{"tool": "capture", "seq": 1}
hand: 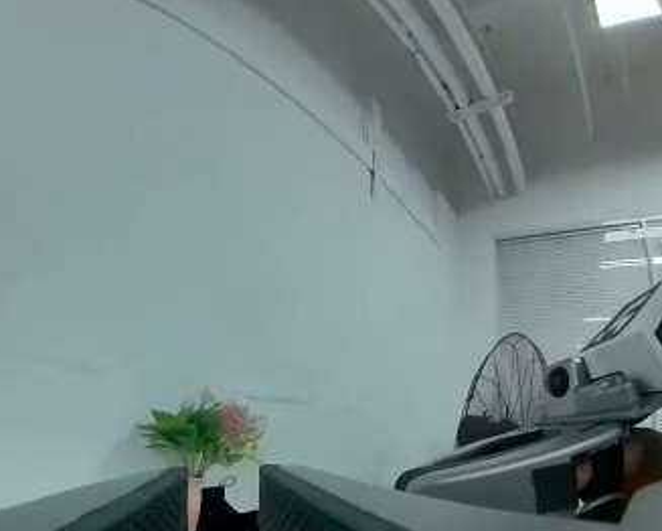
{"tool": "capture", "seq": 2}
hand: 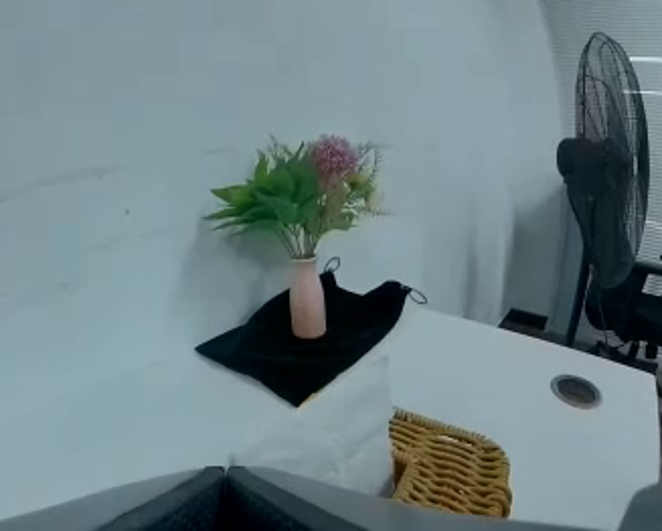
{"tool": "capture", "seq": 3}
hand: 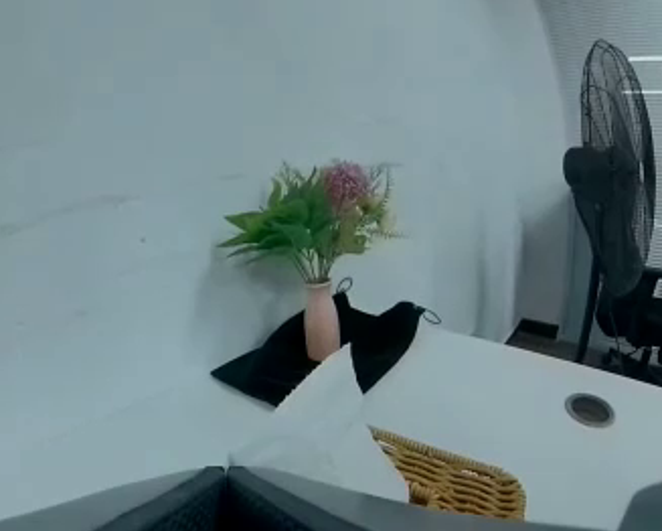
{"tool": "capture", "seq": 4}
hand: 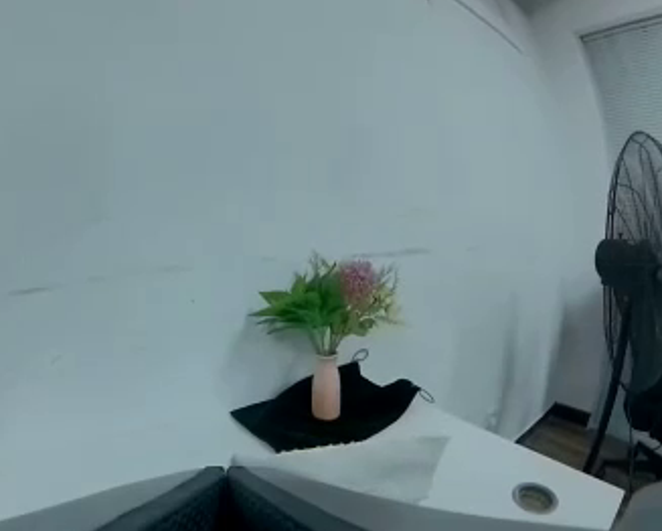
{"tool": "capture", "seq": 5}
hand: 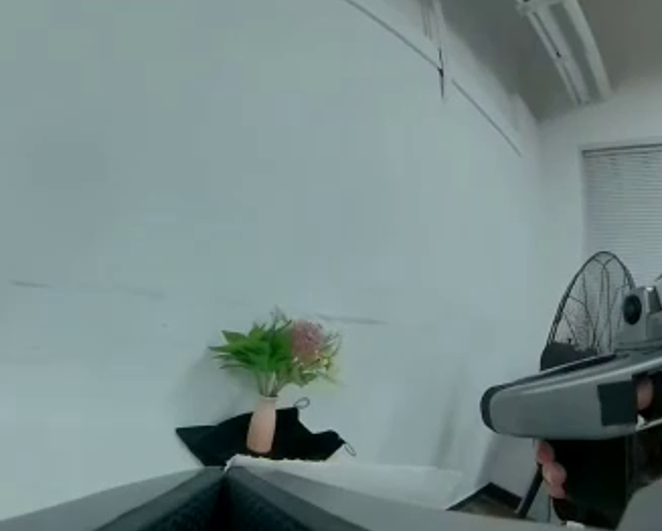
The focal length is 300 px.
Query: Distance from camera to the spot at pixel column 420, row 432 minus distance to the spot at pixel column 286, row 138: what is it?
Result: 1.4 feet.
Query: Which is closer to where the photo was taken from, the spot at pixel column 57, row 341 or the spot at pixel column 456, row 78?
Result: The spot at pixel column 57, row 341.
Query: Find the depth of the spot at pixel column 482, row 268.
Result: 4.8 feet.
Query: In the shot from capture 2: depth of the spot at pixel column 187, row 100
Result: 1.4 feet.
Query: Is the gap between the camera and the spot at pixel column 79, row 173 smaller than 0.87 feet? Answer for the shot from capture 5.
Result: No.
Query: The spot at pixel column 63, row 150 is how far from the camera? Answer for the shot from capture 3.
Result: 0.9 feet.
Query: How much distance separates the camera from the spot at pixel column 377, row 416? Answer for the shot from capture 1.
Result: 4.2 feet.
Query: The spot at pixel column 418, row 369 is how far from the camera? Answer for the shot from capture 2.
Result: 1.3 feet.
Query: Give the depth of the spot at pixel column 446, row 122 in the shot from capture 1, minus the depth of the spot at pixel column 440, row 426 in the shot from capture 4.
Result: 6.4 feet.
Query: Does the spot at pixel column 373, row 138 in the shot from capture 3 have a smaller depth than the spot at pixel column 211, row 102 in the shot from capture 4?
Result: No.
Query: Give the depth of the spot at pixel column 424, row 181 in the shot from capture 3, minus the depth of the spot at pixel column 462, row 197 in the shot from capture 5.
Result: -1.3 feet.
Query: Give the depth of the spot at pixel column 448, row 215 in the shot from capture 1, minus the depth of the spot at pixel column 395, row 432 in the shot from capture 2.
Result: 7.6 feet.
